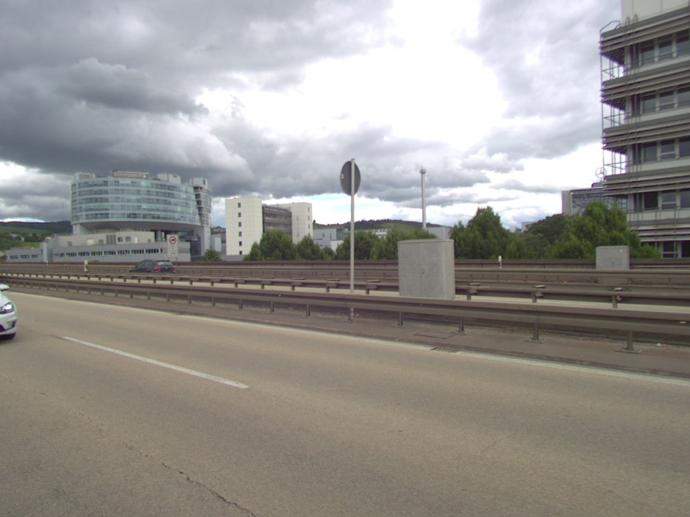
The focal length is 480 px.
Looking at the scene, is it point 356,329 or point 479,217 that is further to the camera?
point 479,217

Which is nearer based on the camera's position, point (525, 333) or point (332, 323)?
point (525, 333)

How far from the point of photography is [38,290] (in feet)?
84.8

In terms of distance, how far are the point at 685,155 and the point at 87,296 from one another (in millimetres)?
46937

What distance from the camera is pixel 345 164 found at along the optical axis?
10.6m

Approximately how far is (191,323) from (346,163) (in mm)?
5579

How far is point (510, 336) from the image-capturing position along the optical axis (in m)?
8.72

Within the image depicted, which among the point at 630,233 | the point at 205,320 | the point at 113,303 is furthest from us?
the point at 630,233

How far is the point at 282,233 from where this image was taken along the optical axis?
50266 mm

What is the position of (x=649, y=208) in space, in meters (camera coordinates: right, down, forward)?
(26.81, -4.26, 44.73)

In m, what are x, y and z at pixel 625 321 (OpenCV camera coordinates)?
(3.98, 0.88, 7.19)

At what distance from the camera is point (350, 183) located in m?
10.7

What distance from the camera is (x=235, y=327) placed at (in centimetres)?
1111

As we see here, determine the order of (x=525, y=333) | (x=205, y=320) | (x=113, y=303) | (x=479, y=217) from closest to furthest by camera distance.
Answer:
(x=525, y=333)
(x=205, y=320)
(x=113, y=303)
(x=479, y=217)

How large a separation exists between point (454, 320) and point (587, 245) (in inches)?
892

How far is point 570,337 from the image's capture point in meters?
8.44

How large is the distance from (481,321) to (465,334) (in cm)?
76

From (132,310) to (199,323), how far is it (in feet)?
15.9

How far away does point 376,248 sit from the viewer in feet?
131

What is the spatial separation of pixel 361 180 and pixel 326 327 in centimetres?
337

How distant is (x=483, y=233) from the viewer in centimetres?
3466

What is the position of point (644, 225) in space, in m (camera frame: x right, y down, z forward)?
(25.76, -2.75, 43.63)

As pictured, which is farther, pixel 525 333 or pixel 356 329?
pixel 356 329
